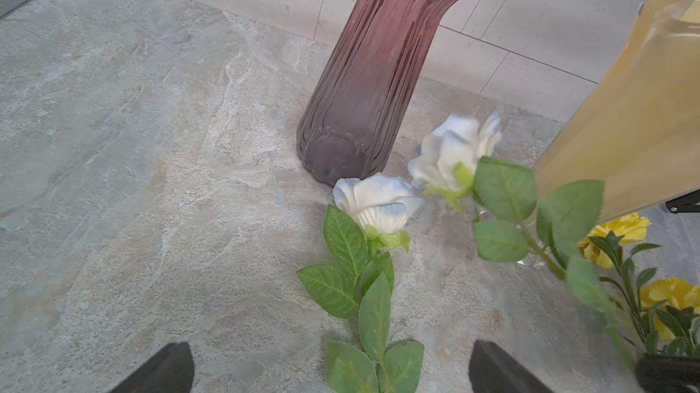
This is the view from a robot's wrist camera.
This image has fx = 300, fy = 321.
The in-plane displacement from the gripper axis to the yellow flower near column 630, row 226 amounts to 34.1 cm right and 11.4 cm down.
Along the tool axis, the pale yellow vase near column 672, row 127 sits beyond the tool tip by 12.7 cm.
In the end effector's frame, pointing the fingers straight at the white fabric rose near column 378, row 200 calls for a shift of 3.9 cm right and 4.6 cm down.
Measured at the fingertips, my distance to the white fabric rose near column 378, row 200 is 17.4 cm.
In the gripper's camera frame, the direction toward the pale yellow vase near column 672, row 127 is up.
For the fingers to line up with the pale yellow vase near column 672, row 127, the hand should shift 22.0 cm right.
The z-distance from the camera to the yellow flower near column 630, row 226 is 34.5 cm.
